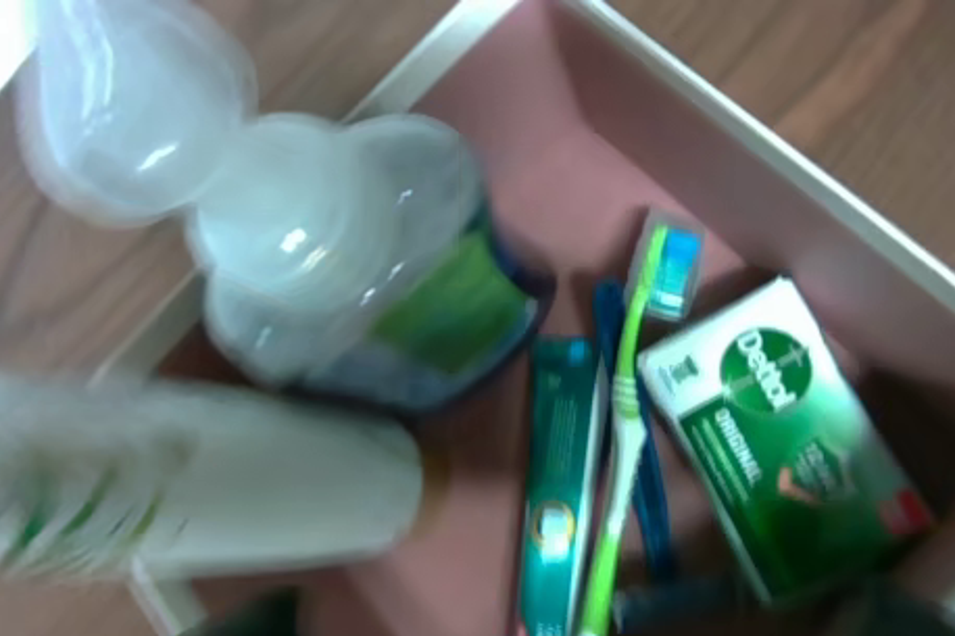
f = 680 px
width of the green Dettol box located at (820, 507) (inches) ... 2.0
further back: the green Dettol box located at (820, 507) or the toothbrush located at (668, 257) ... toothbrush
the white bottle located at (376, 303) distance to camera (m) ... 0.160
